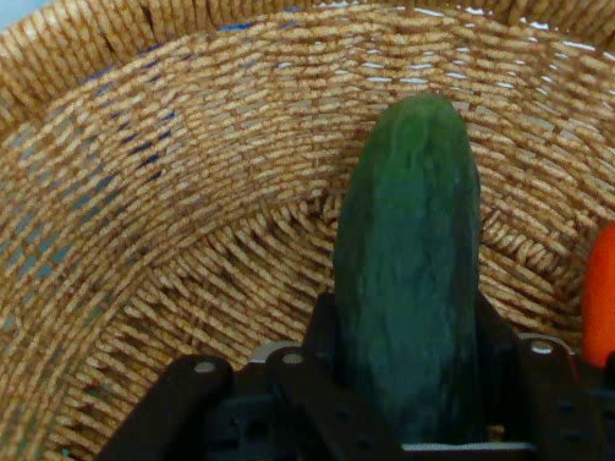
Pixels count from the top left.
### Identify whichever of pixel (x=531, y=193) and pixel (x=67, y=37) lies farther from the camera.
pixel (x=531, y=193)

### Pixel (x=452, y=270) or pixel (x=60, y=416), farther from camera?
pixel (x=60, y=416)

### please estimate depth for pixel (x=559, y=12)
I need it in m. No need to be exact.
0.18

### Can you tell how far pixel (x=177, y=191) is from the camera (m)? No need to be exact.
0.22

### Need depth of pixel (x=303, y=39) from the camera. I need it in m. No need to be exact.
0.20

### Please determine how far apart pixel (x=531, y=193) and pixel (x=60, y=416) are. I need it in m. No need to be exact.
0.15

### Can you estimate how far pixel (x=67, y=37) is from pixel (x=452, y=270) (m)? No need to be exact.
0.11

